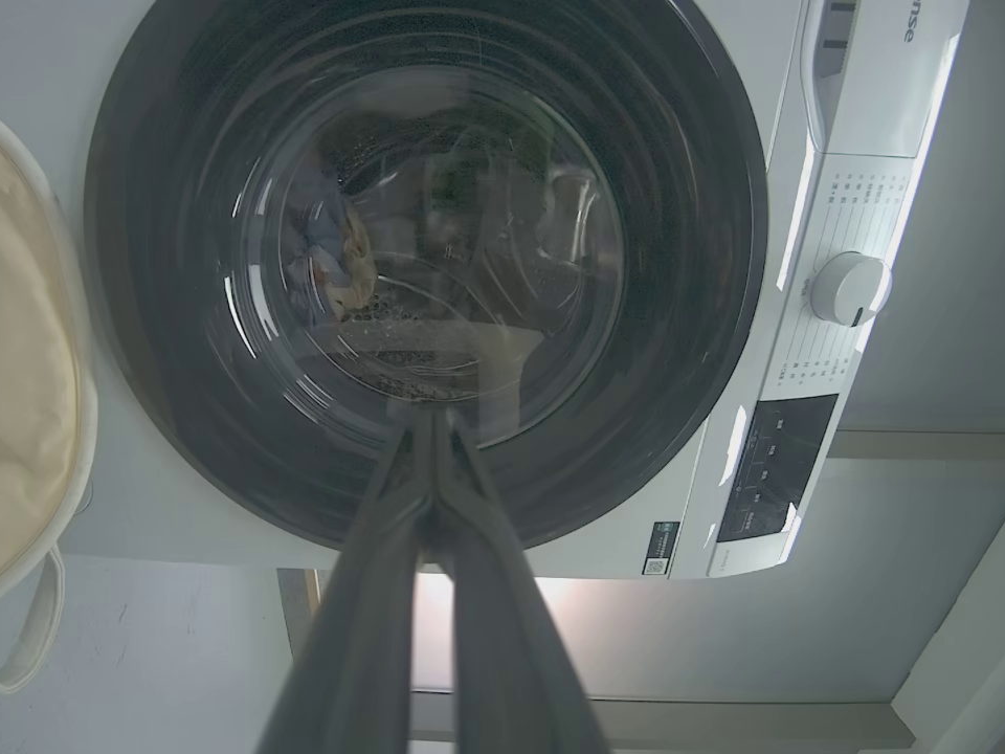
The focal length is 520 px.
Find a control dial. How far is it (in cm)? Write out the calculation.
Location: (847, 287)
Edge pixels: (838, 324), (858, 252)
Apparent span = √((858 − 838)² + (324 − 252)²) = 75 px
Actual span ≈ 6.0 cm
Distance from the camera = focal length × actual span ÷ apparent span = 520 × 6.0 ÷ 75 = 41.6 cm
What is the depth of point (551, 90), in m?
0.362
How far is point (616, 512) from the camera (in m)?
0.493
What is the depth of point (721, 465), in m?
0.480
